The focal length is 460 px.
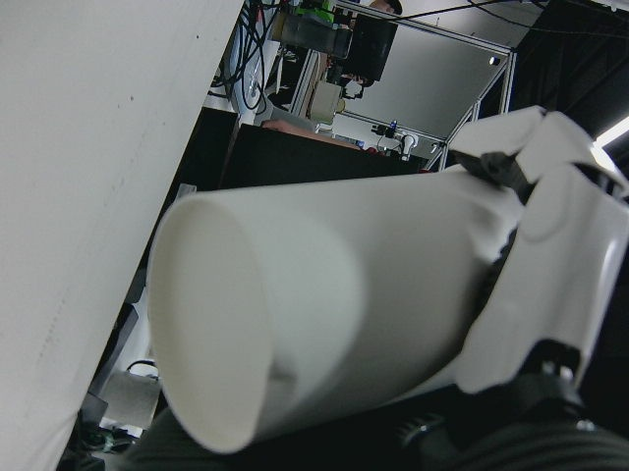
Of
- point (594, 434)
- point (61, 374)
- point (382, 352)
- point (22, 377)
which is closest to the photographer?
point (594, 434)

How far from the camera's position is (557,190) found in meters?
0.09

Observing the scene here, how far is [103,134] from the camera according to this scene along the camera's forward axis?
1.249 ft

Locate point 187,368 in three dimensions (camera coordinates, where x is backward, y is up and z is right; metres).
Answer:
(-0.097, -0.028, -0.027)

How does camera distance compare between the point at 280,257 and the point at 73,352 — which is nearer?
the point at 280,257

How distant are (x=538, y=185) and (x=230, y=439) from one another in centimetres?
8.2

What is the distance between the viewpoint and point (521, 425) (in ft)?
0.26

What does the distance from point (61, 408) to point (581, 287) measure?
491 millimetres

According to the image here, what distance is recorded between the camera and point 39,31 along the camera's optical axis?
273 mm

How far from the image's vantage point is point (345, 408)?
0.10 meters

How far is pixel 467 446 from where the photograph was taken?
0.287ft

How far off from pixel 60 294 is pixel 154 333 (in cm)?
33.4

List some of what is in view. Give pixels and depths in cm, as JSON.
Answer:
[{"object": "white cup", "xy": [323, 304], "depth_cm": 8.9}]

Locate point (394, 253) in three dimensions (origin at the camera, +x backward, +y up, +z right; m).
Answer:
(-0.101, -0.003, 0.017)

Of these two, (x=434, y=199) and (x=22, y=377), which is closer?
(x=434, y=199)

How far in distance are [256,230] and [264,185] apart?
68.5 cm

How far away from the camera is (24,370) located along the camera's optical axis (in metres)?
0.36

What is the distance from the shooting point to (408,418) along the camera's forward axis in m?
0.10
